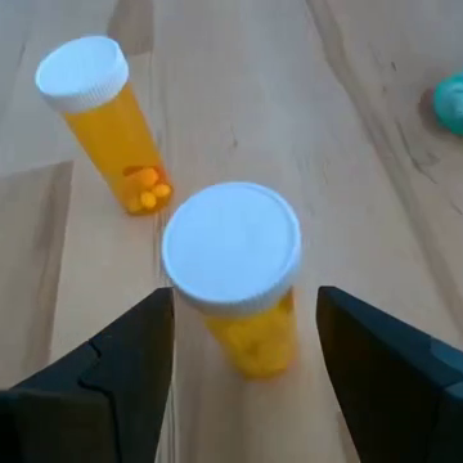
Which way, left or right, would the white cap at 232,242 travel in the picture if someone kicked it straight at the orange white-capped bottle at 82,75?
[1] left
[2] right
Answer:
[1] left
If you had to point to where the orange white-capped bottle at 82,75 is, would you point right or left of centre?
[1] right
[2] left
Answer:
[2] left
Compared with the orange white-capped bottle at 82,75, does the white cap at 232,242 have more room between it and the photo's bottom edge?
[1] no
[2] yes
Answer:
[1] no
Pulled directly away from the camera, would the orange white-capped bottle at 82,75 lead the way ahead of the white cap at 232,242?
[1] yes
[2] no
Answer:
[1] yes
